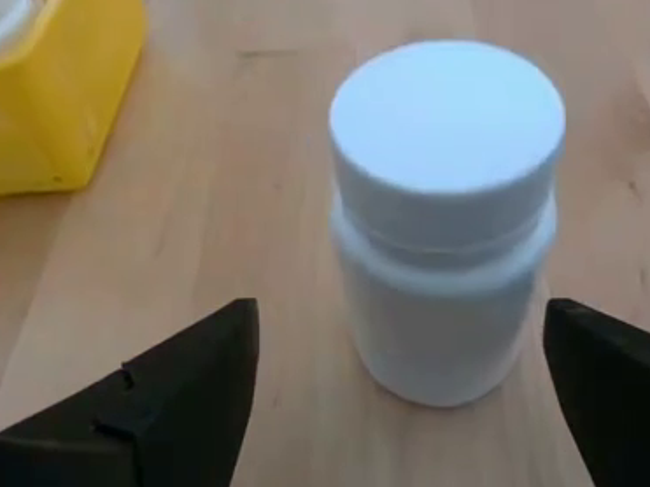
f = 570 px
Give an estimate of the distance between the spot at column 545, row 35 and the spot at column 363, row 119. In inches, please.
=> Looks like 6.0 in.
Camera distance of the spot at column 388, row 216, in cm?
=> That's 8.8 cm.
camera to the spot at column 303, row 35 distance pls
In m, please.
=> The spot at column 303, row 35 sits about 0.227 m away.
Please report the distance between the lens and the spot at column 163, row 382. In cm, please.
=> 7.2 cm.
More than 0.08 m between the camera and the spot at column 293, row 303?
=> yes
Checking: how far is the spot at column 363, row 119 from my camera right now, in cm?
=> Its depth is about 9.1 cm.
